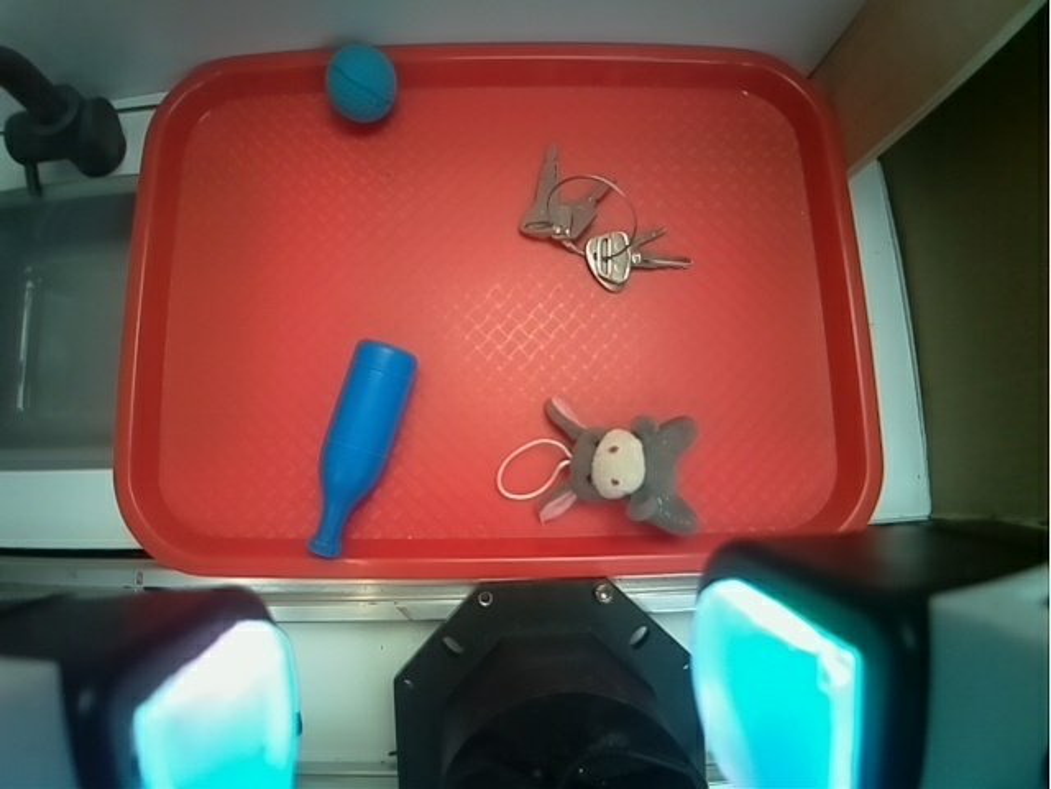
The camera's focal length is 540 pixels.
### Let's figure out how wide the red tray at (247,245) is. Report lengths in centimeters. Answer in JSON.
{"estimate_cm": 41.3}

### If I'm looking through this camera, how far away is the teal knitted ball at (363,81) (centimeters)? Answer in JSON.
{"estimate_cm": 29.5}

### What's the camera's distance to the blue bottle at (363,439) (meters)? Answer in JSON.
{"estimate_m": 0.268}

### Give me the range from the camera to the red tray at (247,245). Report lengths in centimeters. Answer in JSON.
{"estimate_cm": 30.8}

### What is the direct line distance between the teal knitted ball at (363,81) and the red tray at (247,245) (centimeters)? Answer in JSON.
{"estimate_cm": 11.4}

